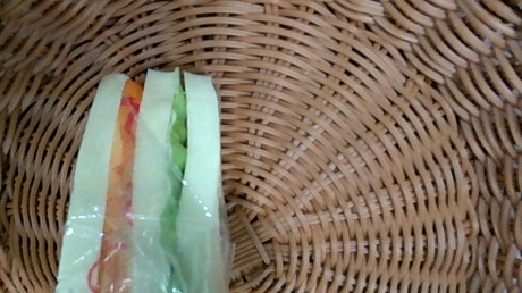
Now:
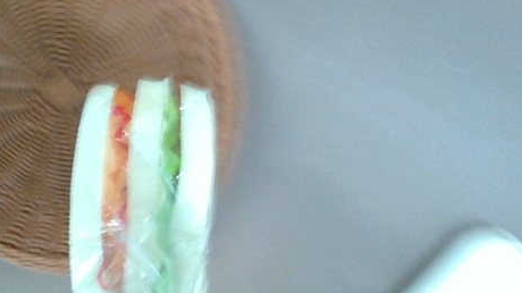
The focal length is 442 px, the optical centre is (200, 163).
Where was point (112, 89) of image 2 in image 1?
moved
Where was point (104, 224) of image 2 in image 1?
moved
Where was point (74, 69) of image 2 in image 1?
[260, 211]
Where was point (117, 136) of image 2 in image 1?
moved
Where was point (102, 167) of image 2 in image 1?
moved
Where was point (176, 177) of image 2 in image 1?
moved
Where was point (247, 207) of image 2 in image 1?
out of view
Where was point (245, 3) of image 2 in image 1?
out of view
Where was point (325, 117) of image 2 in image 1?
out of view
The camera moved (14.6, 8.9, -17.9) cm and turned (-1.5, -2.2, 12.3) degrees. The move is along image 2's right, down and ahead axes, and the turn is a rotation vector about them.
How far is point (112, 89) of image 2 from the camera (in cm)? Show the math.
Match in image 1: it moved, so can't triangulate
Depth by eye ≈ 14.4 cm
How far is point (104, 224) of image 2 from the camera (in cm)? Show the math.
Match in image 1: it moved, so can't triangulate
Depth by eye ≈ 12.5 cm
